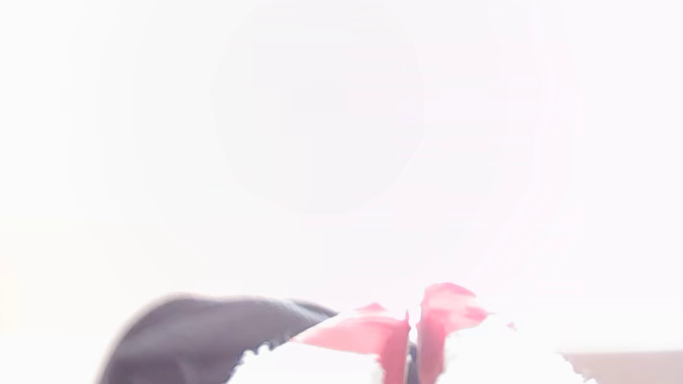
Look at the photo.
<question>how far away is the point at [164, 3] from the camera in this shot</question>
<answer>About 1.63 meters</answer>
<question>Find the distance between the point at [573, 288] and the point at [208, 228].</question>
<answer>About 0.71 meters</answer>
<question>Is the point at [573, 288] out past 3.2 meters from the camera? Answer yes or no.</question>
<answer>No</answer>
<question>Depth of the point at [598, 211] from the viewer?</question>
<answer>About 1.69 meters</answer>
